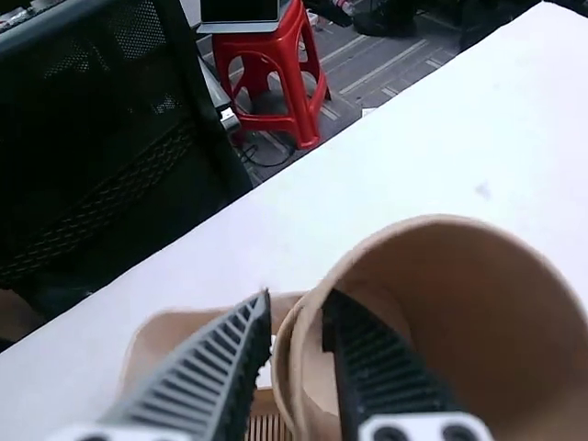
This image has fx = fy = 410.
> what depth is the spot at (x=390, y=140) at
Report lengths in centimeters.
That's 45.8 centimeters.
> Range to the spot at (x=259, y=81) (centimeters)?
Its depth is about 161.1 centimeters.
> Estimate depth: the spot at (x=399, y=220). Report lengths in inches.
15.6 inches, roughly.
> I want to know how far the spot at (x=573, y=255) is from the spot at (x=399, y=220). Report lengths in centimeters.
Best guess: 14.4 centimeters.
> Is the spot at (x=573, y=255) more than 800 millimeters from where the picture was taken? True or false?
False.
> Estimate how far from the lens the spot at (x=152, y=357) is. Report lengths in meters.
The depth is 0.207 meters.
